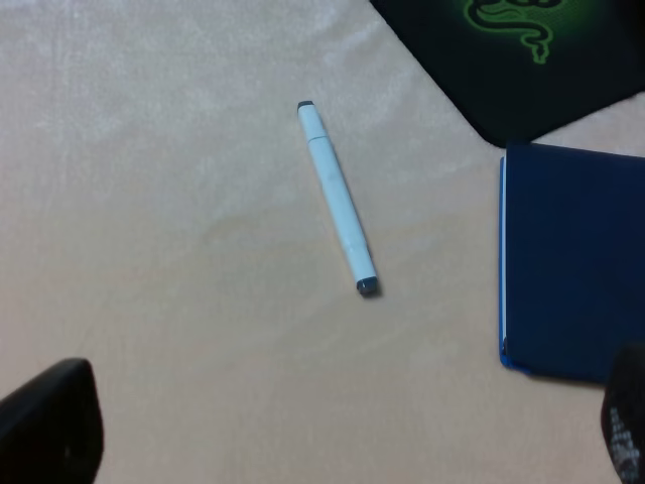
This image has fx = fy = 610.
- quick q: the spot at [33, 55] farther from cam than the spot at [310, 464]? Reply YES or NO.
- YES.
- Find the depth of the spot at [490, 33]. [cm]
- 50.2 centimeters.
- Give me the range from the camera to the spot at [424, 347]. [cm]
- 36.3 centimeters.
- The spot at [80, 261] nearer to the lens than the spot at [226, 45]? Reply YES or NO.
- YES.
